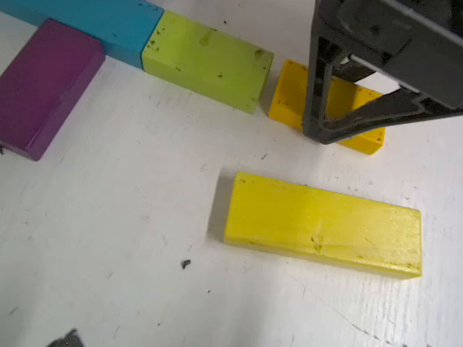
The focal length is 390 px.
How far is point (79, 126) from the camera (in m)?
0.19
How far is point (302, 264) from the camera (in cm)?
18.0
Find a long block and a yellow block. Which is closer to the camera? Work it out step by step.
Long block: at (191, 55), depth ≈ 19.5 cm
Yellow block: at (287, 219), depth ≈ 17.4 cm
Depths: 17.4 < 19.5
Closer to the camera: yellow block
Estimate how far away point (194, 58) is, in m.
0.20
